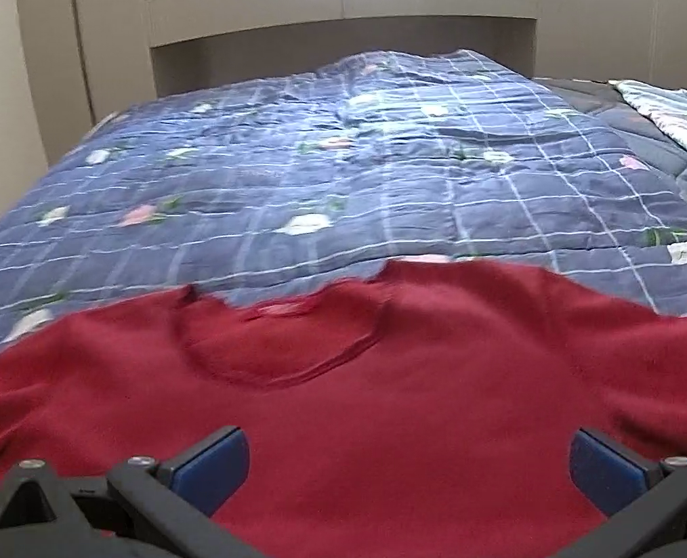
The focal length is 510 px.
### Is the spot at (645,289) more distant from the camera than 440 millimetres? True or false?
false

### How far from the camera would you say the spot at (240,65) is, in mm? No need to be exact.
Maybe 1792 millimetres.

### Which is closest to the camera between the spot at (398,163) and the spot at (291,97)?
Going with the spot at (398,163).

